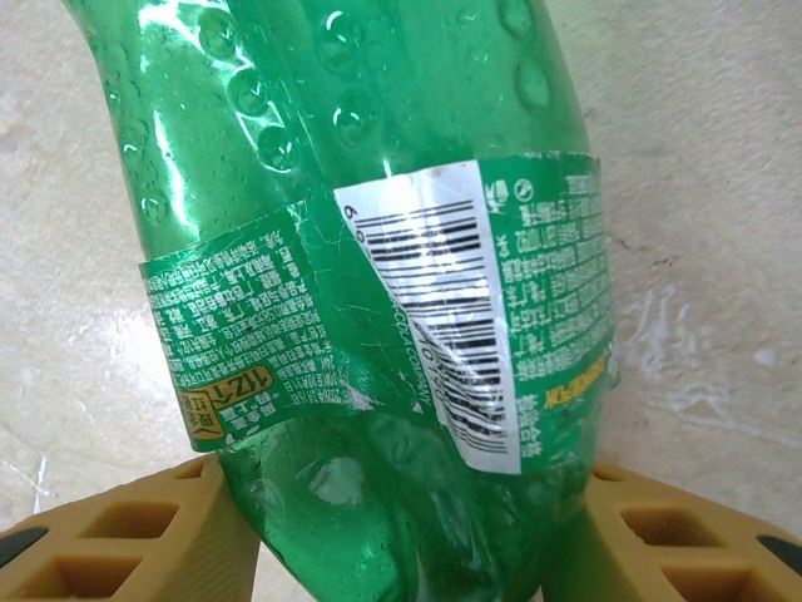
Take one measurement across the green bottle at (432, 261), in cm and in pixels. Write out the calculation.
True span ~ 6.5 cm
Edge pixels: (162, 337), (599, 215)
Apparent span = sqrt((599 - 162)**2 + (337 - 215)**2) = 454 px
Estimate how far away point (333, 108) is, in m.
0.06
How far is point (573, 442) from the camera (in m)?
0.07
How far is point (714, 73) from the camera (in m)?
0.08
